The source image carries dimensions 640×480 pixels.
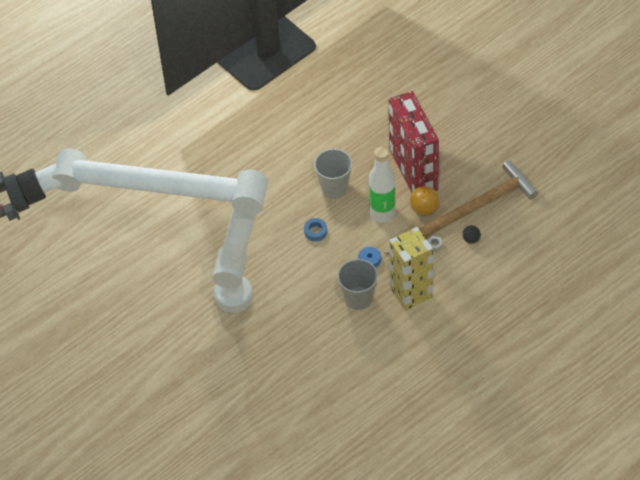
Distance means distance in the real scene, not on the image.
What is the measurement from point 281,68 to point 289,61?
29mm

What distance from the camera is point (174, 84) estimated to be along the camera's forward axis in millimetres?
4838

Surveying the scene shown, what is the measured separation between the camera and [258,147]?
15.923 ft

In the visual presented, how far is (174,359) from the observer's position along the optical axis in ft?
14.819

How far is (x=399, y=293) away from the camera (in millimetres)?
4549

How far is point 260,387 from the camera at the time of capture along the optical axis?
14.650 ft

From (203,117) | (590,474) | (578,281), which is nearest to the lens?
(590,474)

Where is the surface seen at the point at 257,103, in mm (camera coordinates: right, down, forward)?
(-153, -334, 4932)

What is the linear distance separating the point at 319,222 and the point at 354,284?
0.626ft

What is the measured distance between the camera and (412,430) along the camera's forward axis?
4.386m

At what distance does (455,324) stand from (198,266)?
61.2 centimetres

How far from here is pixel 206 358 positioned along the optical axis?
14.813 ft

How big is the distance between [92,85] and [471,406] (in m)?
1.298

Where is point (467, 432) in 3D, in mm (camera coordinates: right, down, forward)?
(320, 418, 4378)

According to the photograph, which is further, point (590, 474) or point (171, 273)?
point (171, 273)

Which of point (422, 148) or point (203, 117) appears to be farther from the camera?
point (203, 117)

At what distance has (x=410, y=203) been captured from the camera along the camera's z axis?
4.700 meters
